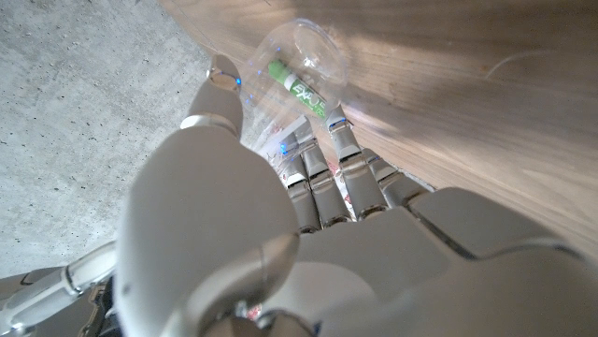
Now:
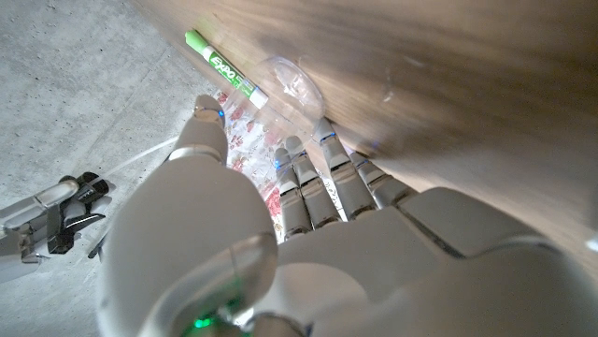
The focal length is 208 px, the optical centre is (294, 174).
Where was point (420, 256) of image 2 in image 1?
moved
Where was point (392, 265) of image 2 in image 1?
moved
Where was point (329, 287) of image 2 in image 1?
moved
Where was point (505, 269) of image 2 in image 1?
moved
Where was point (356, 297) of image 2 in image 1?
moved
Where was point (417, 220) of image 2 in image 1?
on the gripper
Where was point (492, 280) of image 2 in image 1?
moved
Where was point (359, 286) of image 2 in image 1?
moved
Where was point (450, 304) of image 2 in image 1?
moved
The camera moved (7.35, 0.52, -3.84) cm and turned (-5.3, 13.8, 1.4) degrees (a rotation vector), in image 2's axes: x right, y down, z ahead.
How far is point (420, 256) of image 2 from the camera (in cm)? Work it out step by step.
Match in image 1: it moved, so can't triangulate
Depth by eye ≈ 5.6 cm
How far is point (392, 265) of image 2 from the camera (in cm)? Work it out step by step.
Match in image 1: it moved, so can't triangulate
Depth by eye ≈ 5.6 cm
